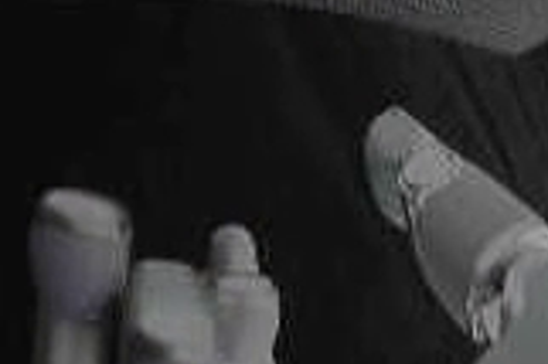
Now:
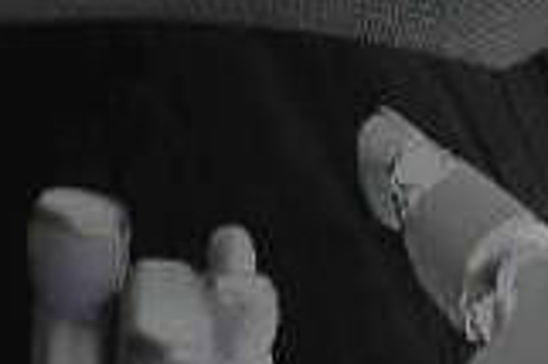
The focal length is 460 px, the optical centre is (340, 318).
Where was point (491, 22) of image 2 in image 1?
[505, 7]
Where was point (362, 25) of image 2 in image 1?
[377, 5]
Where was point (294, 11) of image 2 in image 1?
out of view
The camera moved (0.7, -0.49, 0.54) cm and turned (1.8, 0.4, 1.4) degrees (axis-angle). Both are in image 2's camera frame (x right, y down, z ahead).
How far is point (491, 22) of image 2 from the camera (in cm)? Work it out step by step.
Match in image 1: (505, 7)
Lens distortion: too large to triangulate
Estimated depth ≈ 52.7 cm
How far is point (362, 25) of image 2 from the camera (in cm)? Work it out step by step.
Match in image 1: (377, 5)
Lens distortion: too large to triangulate
Estimated depth ≈ 41.5 cm
